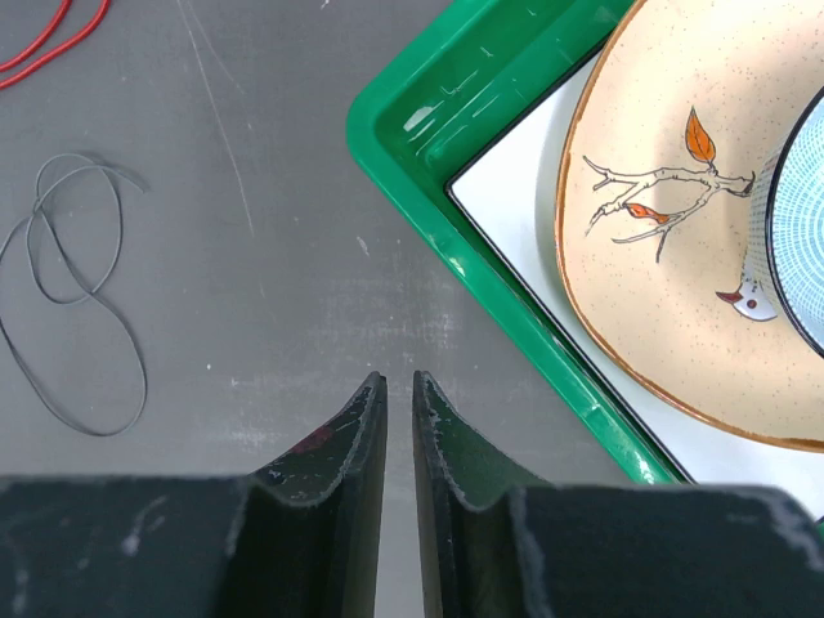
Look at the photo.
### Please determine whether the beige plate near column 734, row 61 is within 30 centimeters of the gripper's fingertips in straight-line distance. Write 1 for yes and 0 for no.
1

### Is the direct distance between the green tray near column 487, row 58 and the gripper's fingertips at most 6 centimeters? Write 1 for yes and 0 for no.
0

